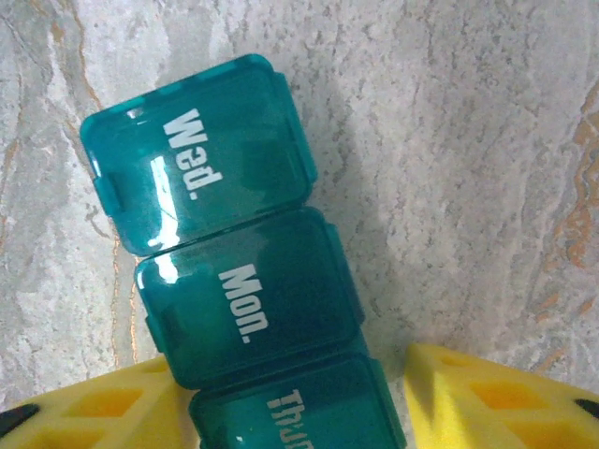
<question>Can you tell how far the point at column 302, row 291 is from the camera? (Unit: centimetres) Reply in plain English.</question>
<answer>Somewhere near 7.4 centimetres.</answer>
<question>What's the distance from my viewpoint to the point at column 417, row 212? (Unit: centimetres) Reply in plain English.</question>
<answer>Looks like 9.0 centimetres.</answer>
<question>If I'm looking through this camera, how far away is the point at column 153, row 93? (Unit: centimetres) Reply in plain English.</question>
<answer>About 7.2 centimetres.</answer>
